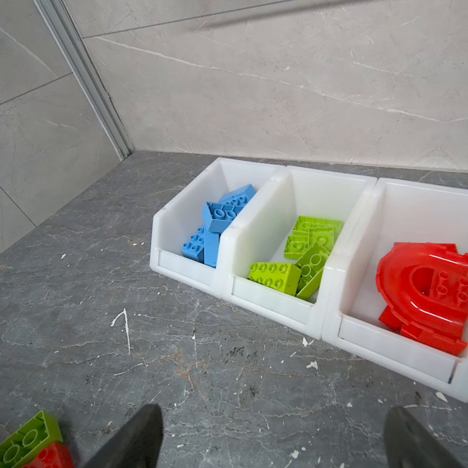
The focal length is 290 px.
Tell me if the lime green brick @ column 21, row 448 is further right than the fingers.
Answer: no
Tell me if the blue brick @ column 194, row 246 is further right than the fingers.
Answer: no
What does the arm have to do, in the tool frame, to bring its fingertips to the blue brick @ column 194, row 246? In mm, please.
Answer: 106 mm left; 82 mm down; 296 mm forward
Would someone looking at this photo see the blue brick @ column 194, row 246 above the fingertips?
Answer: yes
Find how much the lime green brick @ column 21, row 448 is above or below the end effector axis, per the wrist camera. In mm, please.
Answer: 175 mm down
